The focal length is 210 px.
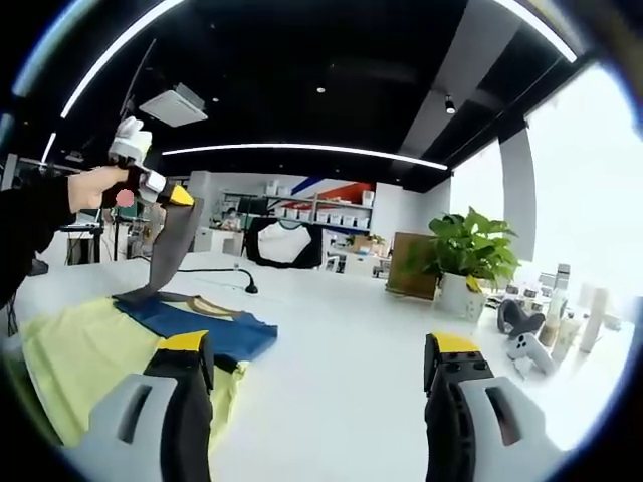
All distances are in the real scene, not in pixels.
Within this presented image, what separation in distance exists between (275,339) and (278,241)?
95.1 cm

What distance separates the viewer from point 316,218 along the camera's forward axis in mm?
5279

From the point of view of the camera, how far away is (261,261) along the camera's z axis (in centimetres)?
106.1

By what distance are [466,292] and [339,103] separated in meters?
3.173

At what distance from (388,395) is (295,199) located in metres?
5.430

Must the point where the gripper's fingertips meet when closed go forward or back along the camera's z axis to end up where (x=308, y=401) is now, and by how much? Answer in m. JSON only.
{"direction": "forward", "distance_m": 0.065}

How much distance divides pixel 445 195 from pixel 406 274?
401.0 cm

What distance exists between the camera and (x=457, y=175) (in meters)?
3.390

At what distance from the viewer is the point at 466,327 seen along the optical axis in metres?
0.443

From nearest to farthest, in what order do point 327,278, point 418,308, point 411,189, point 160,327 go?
1. point 160,327
2. point 418,308
3. point 327,278
4. point 411,189

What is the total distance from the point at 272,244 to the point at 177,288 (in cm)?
79.3

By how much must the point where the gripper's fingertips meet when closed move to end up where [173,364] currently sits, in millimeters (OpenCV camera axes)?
(-74, -2, -64)

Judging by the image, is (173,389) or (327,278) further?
(327,278)

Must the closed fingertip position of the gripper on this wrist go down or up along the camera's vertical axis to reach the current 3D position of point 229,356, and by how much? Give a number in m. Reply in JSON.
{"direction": "down", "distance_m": 0.091}

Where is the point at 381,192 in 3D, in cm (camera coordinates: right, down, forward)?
(160.5, -124.2, 520.8)

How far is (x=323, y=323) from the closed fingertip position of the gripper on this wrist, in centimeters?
33.7

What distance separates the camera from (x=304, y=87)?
244.2cm

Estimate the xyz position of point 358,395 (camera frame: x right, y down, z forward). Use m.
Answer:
(0.049, 0.194, 0.211)

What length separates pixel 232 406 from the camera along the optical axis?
0.508ft

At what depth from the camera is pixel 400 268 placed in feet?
2.698

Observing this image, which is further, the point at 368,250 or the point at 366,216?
the point at 366,216

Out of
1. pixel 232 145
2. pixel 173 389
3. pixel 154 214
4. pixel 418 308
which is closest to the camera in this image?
pixel 173 389

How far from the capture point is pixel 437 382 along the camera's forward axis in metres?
0.063

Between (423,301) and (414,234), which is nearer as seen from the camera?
(423,301)

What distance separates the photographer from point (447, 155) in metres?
3.262

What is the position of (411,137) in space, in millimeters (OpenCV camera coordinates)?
(1546, -1732, 3004)

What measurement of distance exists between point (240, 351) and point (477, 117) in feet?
11.322
